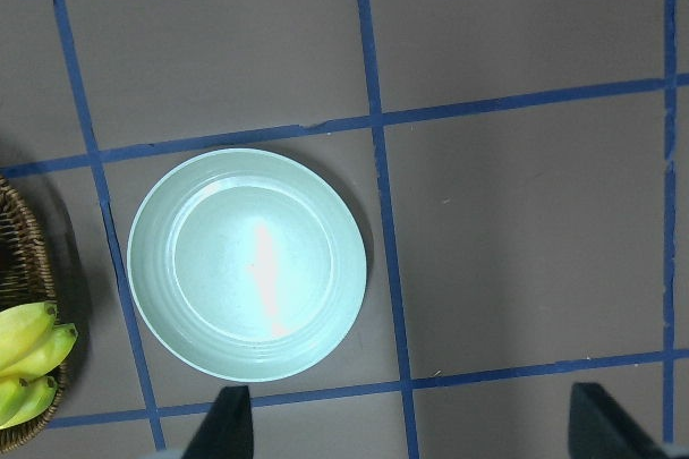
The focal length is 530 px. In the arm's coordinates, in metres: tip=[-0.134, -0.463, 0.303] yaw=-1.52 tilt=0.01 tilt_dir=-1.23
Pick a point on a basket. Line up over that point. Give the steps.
Basket: pixel (26, 277)
Where the gripper would land: (390, 240)
Offset right in the image: about -0.316 m
Offset up in the image: about -0.024 m
Image right, in the arm's axes = (cos(yaw), sin(yaw)) = (cos(-1.52), sin(-1.52)) = (0.051, -0.999)
Image up, in the arm's axes = (-sin(yaw), cos(yaw)) = (0.999, 0.051)
Move = offset right * image right + offset up * image up = -0.316 * (0.051, -0.999) + (-0.024) * (0.999, 0.051) = (-0.040, 0.314) m
New position = tip + move = (-0.134, -0.463) + (-0.040, 0.314) = (-0.174, -0.149) m
Distance to move = sqrt((-0.040)^2 + 0.314^2) = 0.317 m
Lined up before the move (within 0.02 m)? 0.317 >= 0.02, so no
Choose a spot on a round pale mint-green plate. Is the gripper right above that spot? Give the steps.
Round pale mint-green plate: pixel (245, 260)
Where the gripper would land: (390, 240)
Offset right in the image: about -0.125 m
Offset up in the image: about -0.014 m
Image right, in the arm's axes = (cos(yaw), sin(yaw)) = (cos(-1.52), sin(-1.52)) = (0.051, -0.999)
Image up, in the arm's axes = (-sin(yaw), cos(yaw)) = (0.999, 0.051)
Move = offset right * image right + offset up * image up = -0.125 * (0.051, -0.999) + (-0.014) * (0.999, 0.051) = (-0.020, 0.124) m
New position = tip + move = (-0.134, -0.463) + (-0.020, 0.124) = (-0.154, -0.339) m
Distance to move = sqrt((-0.020)^2 + 0.124^2) = 0.126 m
Lined up (within 0.02 m)? 0.126 >= 0.02, so no
